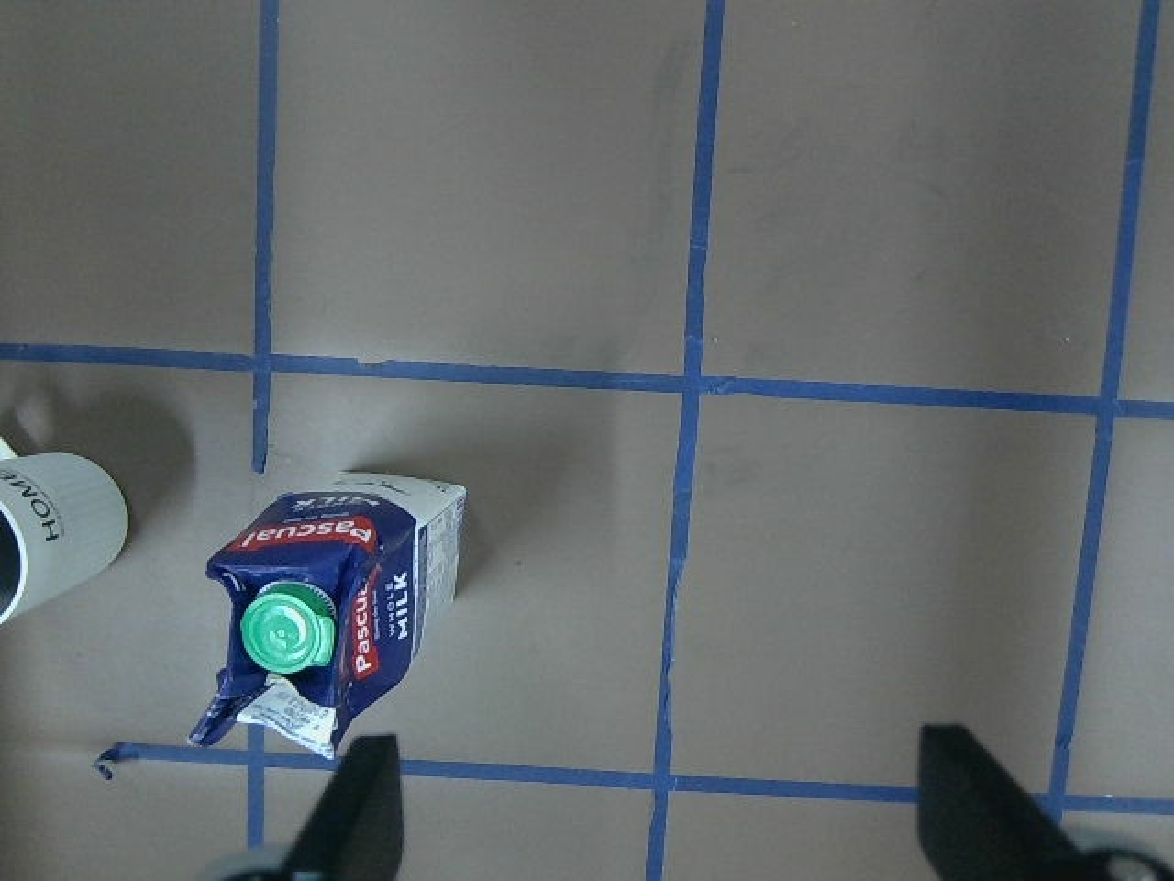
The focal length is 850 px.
Planning a pinch grasp: is the green cap at (287, 624) narrower than the 70 millimetres finger gap? Answer: Yes.
Depth to the green cap at (287, 624), please. Answer: 304 millimetres or so.
